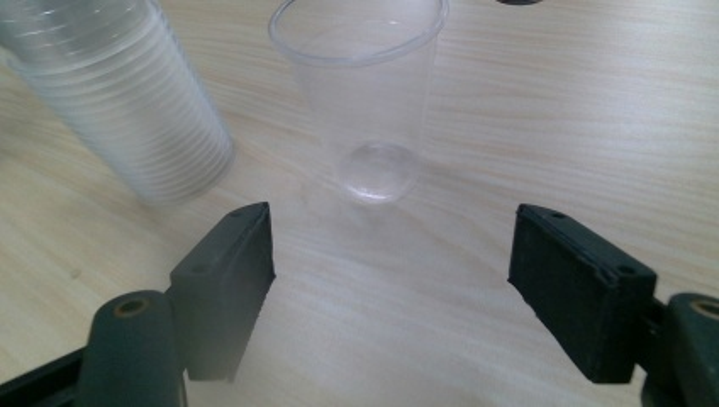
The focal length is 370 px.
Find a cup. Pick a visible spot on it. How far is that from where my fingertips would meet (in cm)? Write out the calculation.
Where the fingertips would meet: at (387, 231), depth ~ 11.2 cm
Cup: at (95, 55), depth ~ 15.3 cm
Ahead = object depth - fingertip depth = 15.3 - 11.2 = 4.1 cm
Right of the fingertips ~ -11.9 cm
Down from the fingertips ~ -7.1 cm
Distance = sqrt(ahead**2 + right**2 + down**2) = sqrt(4.1**2 + (-11.9)**2 + (-7.1)**2) = 14.5 cm
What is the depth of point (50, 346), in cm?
17.4
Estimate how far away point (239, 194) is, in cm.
21.6
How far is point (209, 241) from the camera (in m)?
0.078
